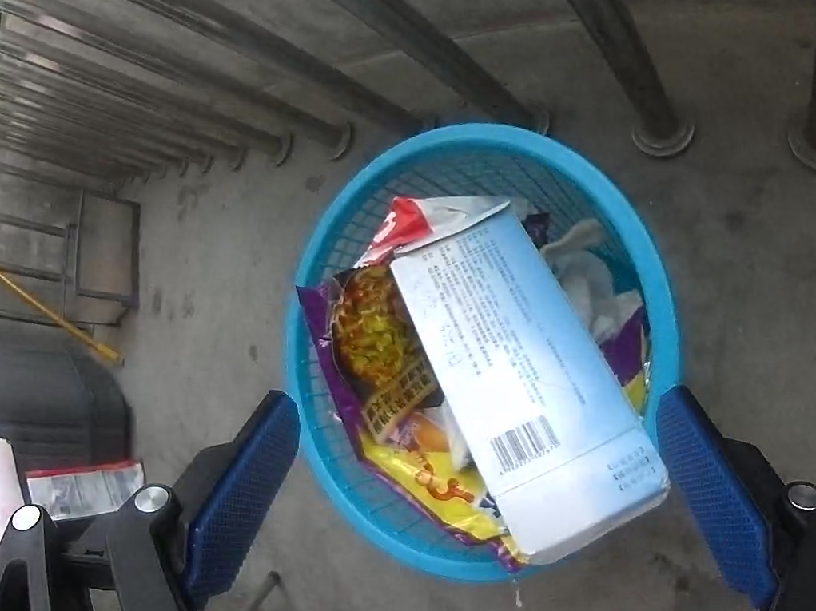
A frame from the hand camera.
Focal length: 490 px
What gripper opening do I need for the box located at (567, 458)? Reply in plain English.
About 6.5 centimeters across.
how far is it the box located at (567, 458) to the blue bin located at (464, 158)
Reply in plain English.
Close to 16.3 centimeters.
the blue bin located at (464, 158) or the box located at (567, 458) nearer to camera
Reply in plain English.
The box.
